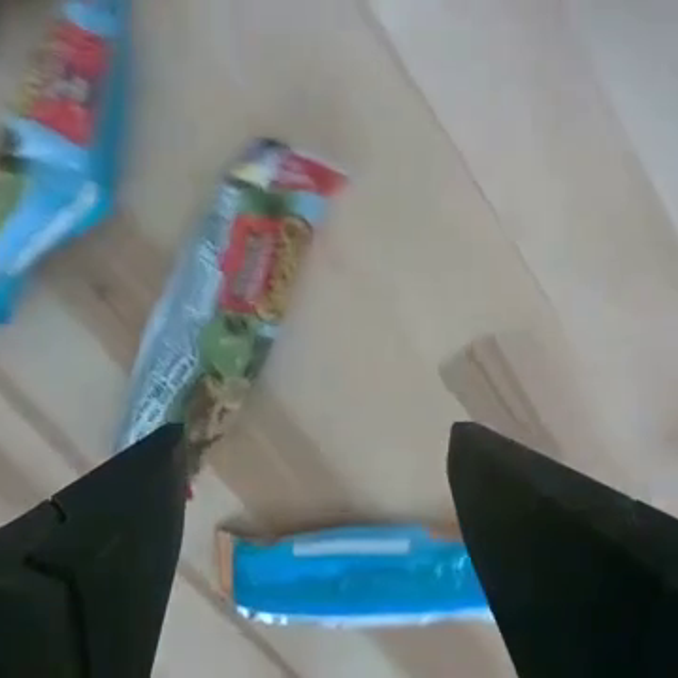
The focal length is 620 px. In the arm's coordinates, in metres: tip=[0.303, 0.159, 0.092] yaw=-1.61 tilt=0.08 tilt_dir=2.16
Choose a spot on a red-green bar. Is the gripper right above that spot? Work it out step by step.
Red-green bar: at (223, 304)
Where the gripper would land: (313, 276)
Error right in the image ~ -0.027 m
Error up in the image ~ -0.003 m
Image right, in the arm's axes = (cos(yaw), sin(yaw)) = (cos(-1.61), sin(-1.61)) = (-0.039, -0.999)
Image up, in the arm's axes = (-sin(yaw), cos(yaw)) = (0.999, -0.039)
Move = error right * image right + error up * image up = -0.027 * (-0.039, -0.999) + (-0.003) * (0.999, -0.039) = (-0.002, 0.027) m
Goal = tip + move = (0.303, 0.159) + (-0.002, 0.027) = (0.301, 0.186) m
Distance to move = sqrt((-0.002)**2 + 0.027**2) = 0.027 m
Lined up (within 0.02 m)? 0.027 >= 0.02, so no
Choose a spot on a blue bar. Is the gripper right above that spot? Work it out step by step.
Blue bar: at (355, 575)
Where the gripper would land: (313, 276)
Error right in the image ~ 0.019 m
Error up in the image ~ -0.110 m
Image right, in the arm's axes = (cos(yaw), sin(yaw)) = (cos(-1.61), sin(-1.61)) = (-0.039, -0.999)
Image up, in the arm's axes = (-sin(yaw), cos(yaw)) = (0.999, -0.039)
Move = error right * image right + error up * image up = 0.019 * (-0.039, -0.999) + (-0.110) * (0.999, -0.039) = (-0.111, -0.015) m
Goal = tip + move = (0.303, 0.159) + (-0.111, -0.015) = (0.192, 0.144) m
Distance to move = sqrt((-0.111)**2 + (-0.015)**2) = 0.112 m
Lined up (within 0.02 m)? 0.112 >= 0.02, so no
